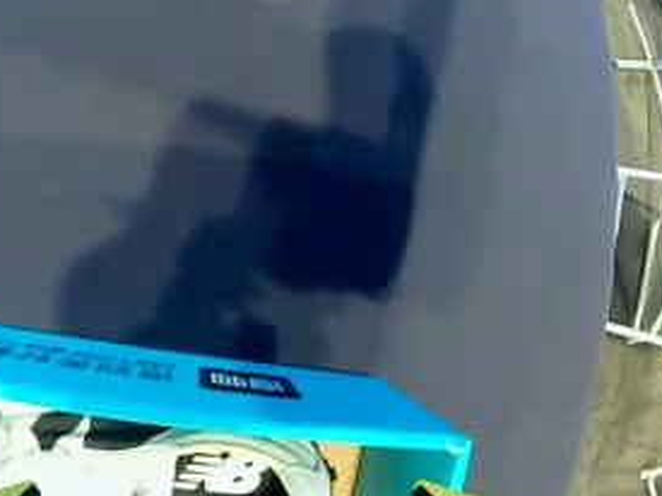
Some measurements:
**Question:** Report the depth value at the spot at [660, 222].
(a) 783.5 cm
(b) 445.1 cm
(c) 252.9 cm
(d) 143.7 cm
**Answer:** (d)

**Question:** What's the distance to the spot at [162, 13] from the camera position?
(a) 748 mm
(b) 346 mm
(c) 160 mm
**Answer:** (b)

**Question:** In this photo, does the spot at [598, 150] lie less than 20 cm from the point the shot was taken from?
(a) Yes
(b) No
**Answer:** (b)

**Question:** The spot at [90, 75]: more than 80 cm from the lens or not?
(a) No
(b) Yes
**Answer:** (a)

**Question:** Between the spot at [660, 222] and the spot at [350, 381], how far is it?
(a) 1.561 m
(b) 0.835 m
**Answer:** (a)

